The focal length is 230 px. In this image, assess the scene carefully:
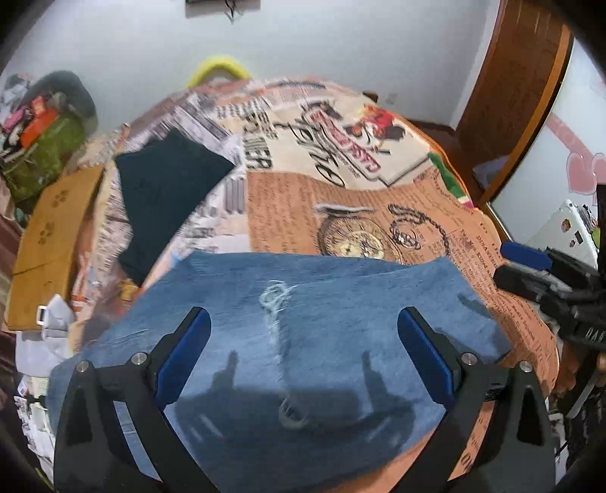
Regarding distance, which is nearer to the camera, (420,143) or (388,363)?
(388,363)

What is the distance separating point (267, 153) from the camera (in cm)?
36.7

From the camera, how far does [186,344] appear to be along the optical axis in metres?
0.08

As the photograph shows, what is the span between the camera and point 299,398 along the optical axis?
0.481 ft

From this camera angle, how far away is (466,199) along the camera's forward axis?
1.344ft

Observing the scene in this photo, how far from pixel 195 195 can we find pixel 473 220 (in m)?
0.47

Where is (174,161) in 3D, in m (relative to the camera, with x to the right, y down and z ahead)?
(-0.271, -0.172, 0.408)

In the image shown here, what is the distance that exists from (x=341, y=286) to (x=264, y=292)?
8.0 centimetres

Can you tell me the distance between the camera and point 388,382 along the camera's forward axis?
6.32 inches

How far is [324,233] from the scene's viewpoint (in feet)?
1.07

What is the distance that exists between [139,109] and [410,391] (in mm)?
1720

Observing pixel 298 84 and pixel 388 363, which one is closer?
pixel 388 363

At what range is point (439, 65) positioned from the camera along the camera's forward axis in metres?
1.24

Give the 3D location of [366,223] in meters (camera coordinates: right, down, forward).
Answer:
(0.100, -0.034, 0.365)

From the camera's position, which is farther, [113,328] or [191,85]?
[191,85]

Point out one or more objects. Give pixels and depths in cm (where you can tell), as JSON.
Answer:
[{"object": "folded dark garment", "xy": [166, 189], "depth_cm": 37.8}, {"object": "wooden lap desk", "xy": [49, 235]}, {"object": "wooden door", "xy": [511, 94]}, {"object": "newspaper-print bedspread", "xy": [341, 212], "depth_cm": 36.8}]

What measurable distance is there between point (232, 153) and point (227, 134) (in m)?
0.20

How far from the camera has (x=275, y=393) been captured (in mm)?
149
